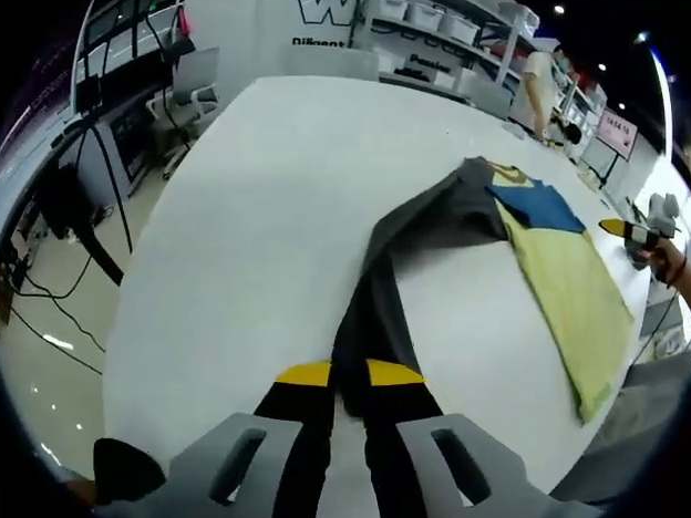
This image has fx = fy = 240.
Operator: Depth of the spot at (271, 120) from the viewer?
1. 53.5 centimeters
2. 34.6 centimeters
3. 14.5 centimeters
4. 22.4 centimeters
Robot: 2.
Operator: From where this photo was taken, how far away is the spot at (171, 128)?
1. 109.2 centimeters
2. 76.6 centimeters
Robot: 1.
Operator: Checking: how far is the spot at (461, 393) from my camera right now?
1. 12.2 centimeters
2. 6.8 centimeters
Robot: 1.
